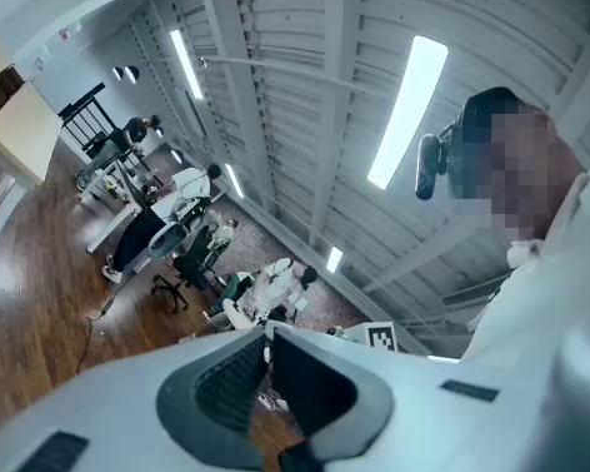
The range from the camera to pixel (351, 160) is 2.40 meters.
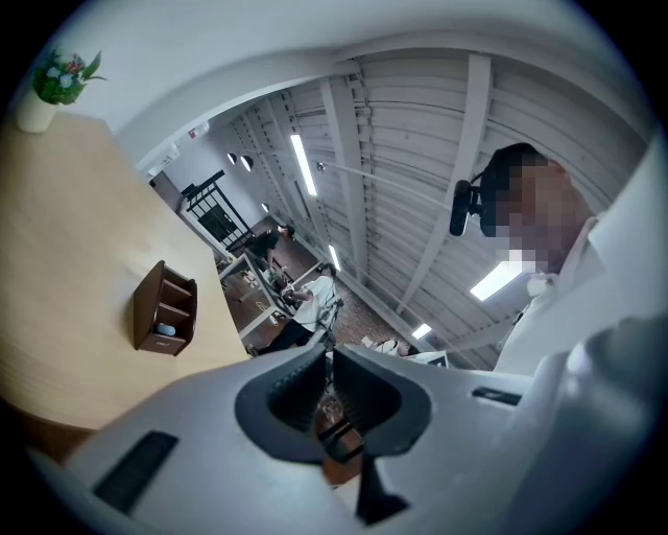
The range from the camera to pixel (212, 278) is 0.69 meters.
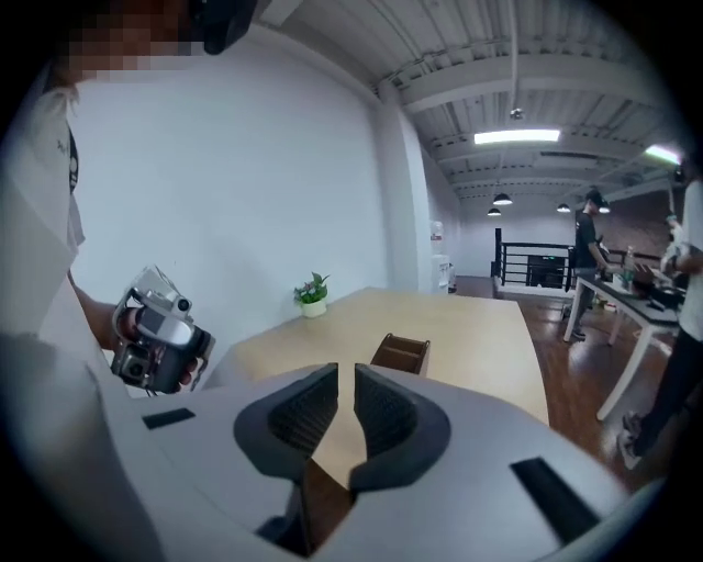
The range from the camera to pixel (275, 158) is 0.70 meters.
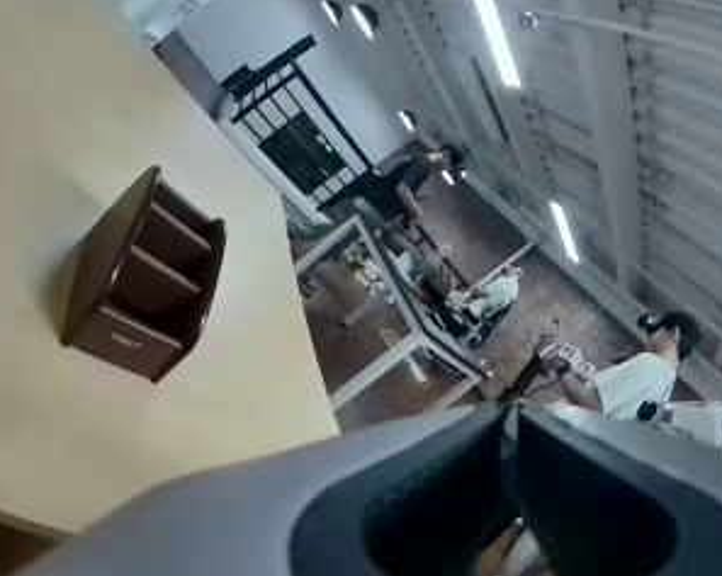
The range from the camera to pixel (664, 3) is 1.19 meters.
